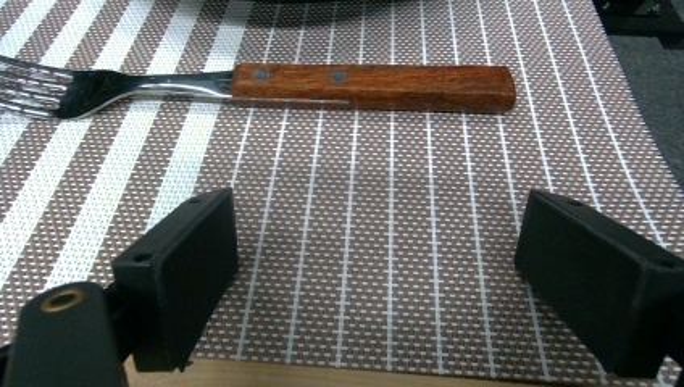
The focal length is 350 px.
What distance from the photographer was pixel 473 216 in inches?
4.24

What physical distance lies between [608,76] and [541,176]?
5.9cm

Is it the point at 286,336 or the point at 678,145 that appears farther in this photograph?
the point at 678,145

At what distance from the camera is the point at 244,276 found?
0.100 m

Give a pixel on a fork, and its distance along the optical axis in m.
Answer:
(266, 86), 0.120 m

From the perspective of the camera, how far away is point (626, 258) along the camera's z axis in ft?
0.197

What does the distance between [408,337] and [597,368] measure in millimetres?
48

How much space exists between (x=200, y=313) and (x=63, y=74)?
0.383 feet

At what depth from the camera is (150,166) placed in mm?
117

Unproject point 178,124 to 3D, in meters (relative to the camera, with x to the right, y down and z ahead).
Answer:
(-0.058, -0.024, 0.125)

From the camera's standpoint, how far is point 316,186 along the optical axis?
0.371ft

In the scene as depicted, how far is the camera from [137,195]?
112 millimetres

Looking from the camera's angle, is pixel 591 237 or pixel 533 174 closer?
pixel 591 237

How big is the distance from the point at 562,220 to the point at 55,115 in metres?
0.163

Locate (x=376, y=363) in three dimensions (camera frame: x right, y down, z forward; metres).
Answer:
(0.009, 0.044, 0.089)

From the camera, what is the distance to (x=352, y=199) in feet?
0.364

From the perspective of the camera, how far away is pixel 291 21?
151mm

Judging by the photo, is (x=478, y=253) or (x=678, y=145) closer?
(x=478, y=253)

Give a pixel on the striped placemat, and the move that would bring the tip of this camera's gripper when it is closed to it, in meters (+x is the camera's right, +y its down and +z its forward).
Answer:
(387,242), offset (0.005, 0.008, -0.008)
